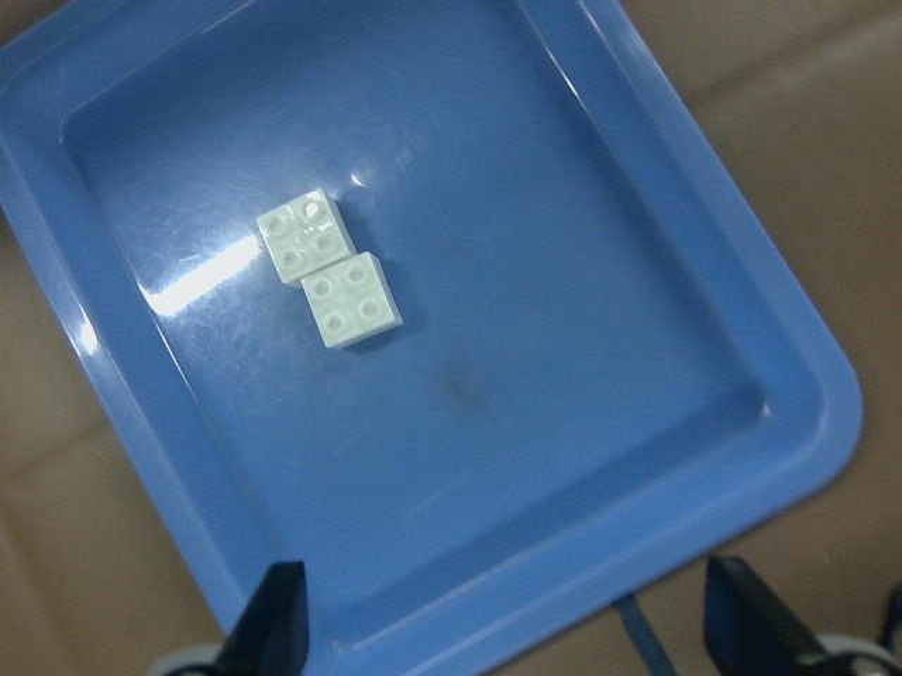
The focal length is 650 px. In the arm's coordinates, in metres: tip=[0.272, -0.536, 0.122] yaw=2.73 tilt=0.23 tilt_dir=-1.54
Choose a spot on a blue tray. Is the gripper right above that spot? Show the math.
Blue tray: at (612, 383)
Spot straight below the gripper: (512, 504)
Offset right in the picture ≈ 0.044 m
Offset up in the picture ≈ 0.051 m
Picture right, in the arm's axes = (cos(yaw), sin(yaw)) = (cos(2.73), sin(2.73)) = (-0.916, 0.400)
Picture up, in the arm's axes = (-sin(yaw), cos(yaw)) = (-0.400, -0.916)
Move = offset right × picture right + offset up × picture up = 0.044 × (-0.916, 0.400) + 0.051 × (-0.400, -0.916) = (-0.061, -0.029) m
Goal = tip + move = (0.272, -0.536) + (-0.061, -0.029) = (0.211, -0.565) m
Distance to move = √((-0.061)² + (-0.029)²) = 0.068 m
Lined up (within 0.02 m)? 0.068 ≥ 0.02, so no
